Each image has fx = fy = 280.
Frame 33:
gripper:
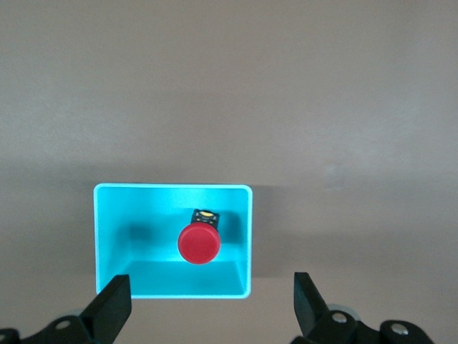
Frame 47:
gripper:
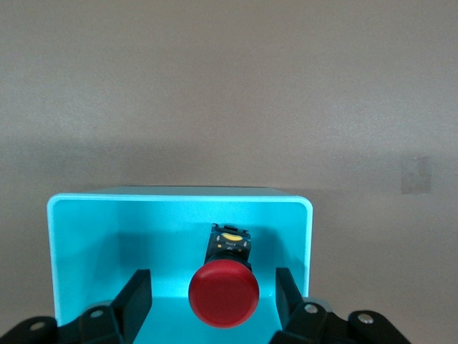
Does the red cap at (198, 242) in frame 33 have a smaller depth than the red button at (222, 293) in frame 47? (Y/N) N
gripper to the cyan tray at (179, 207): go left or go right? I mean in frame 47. left
